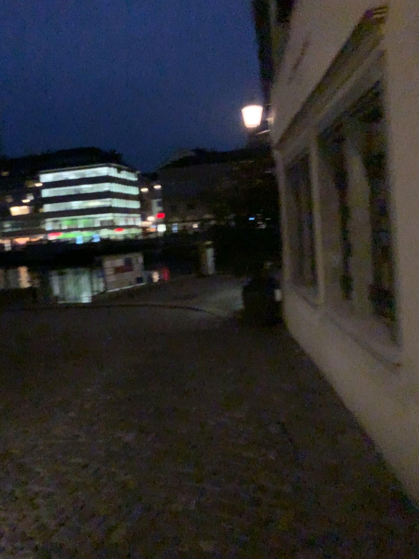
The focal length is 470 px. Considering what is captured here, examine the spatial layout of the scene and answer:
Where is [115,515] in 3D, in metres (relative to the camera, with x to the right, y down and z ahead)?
(-0.47, 1.22, 2.35)

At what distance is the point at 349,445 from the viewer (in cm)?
296

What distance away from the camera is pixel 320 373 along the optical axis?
454 centimetres

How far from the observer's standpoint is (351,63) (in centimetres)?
288

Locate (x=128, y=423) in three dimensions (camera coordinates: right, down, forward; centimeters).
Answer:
(-60, 113, 352)

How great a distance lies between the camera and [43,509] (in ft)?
8.02

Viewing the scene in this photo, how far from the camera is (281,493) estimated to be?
2453mm

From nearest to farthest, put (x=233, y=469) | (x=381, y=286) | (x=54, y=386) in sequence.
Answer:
(x=233, y=469) < (x=381, y=286) < (x=54, y=386)

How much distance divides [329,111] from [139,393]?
286 centimetres

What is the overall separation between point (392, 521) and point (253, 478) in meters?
0.76

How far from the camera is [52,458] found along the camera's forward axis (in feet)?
9.91

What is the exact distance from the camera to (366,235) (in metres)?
3.48

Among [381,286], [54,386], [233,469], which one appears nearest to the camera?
[233,469]

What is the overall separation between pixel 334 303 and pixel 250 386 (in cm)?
113

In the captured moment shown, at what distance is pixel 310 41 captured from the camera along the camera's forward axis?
411cm

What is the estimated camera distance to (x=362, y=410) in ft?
10.7

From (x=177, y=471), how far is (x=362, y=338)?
1448 millimetres

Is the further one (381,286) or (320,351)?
(320,351)

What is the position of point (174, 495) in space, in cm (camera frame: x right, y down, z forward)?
(-18, 118, 249)

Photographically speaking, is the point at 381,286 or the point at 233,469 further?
the point at 381,286

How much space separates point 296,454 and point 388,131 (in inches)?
76.7

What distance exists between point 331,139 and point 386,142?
113 cm
